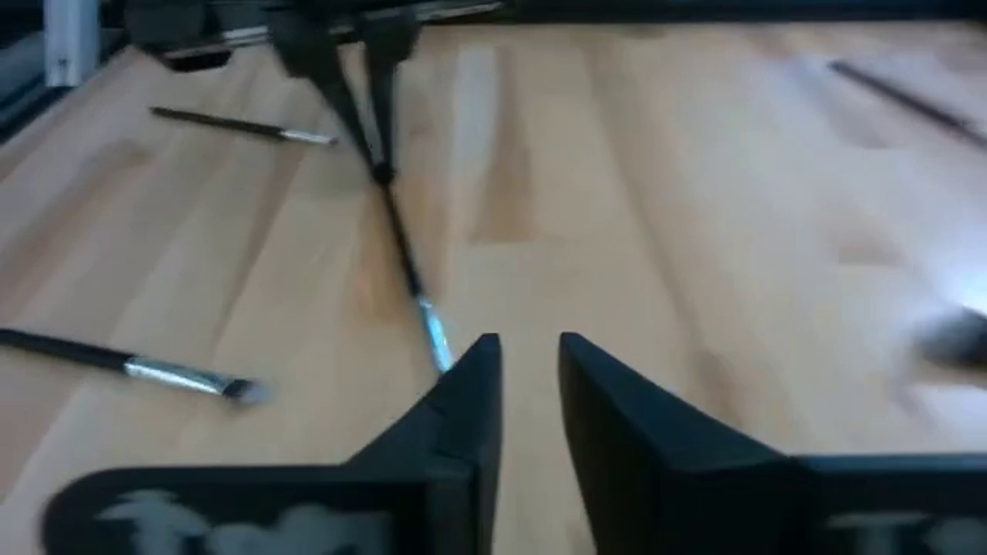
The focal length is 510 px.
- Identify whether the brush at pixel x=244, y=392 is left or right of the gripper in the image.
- Left
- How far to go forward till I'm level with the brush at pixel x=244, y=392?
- About 2.3 inches
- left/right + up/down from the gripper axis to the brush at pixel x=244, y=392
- Left 3.9 inches, down 1.9 inches
